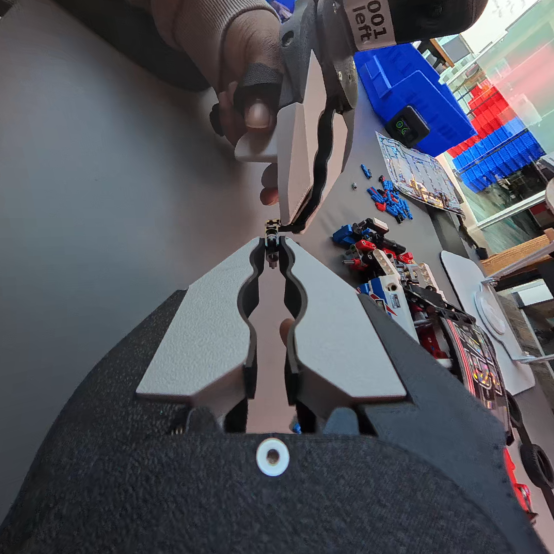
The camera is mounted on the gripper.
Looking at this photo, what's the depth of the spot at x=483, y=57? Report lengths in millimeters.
4043mm

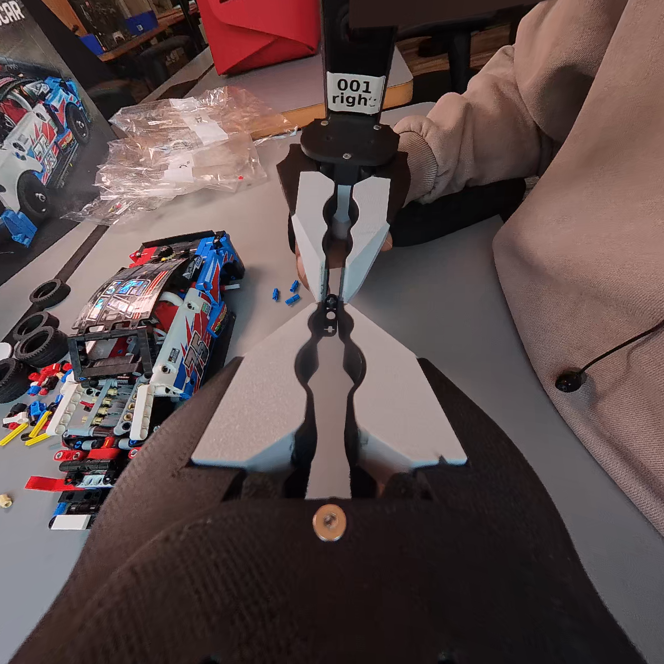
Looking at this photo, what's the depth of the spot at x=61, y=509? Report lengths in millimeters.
208mm

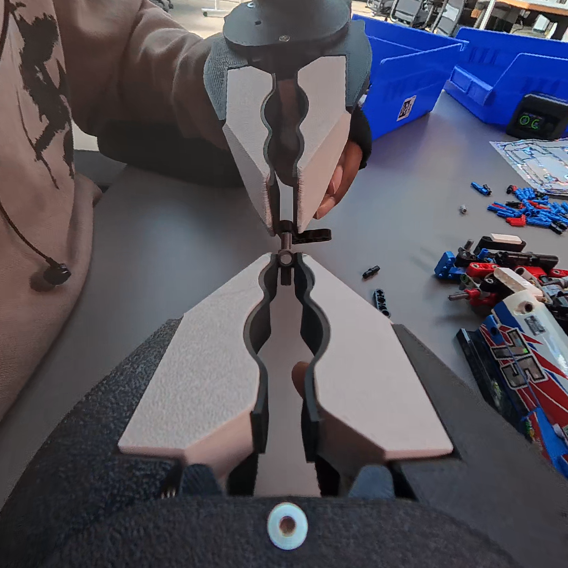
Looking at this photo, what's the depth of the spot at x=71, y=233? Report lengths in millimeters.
250mm

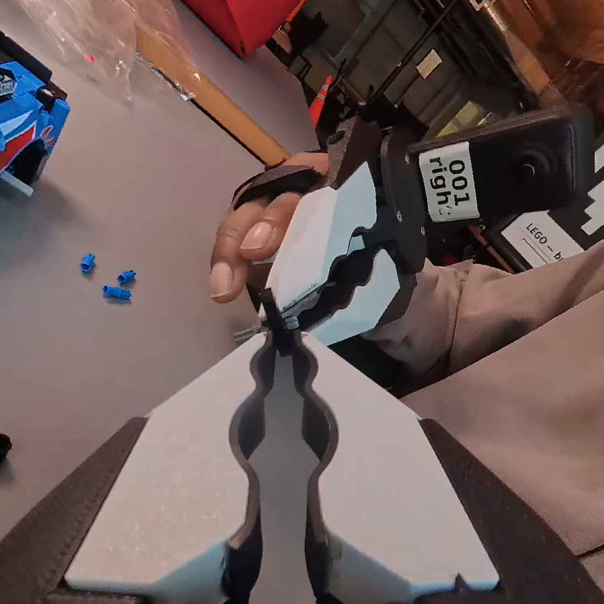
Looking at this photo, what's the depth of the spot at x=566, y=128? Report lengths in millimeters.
213mm

